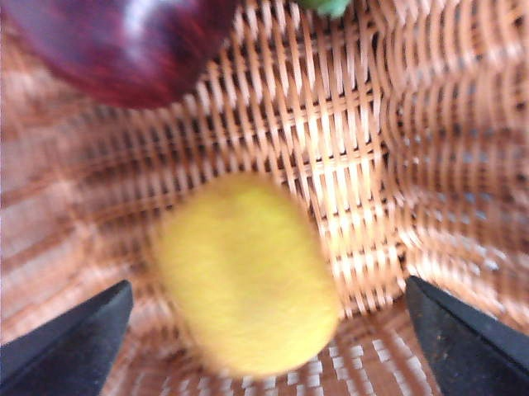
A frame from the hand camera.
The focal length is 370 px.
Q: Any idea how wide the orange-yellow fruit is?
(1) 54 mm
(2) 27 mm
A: 1
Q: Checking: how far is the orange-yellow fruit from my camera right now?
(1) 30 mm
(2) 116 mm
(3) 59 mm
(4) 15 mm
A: 2
